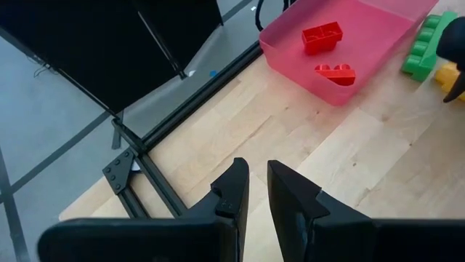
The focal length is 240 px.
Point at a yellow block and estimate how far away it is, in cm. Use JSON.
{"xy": [447, 73], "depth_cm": 35.1}
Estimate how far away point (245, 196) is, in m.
0.080
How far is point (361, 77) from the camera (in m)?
0.338
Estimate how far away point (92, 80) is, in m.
1.426
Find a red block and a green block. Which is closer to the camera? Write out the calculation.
Red block: at (322, 36), depth ≈ 42.0 cm
Green block: at (418, 65), depth ≈ 35.8 cm
Depths: 35.8 < 42.0
Closer: green block
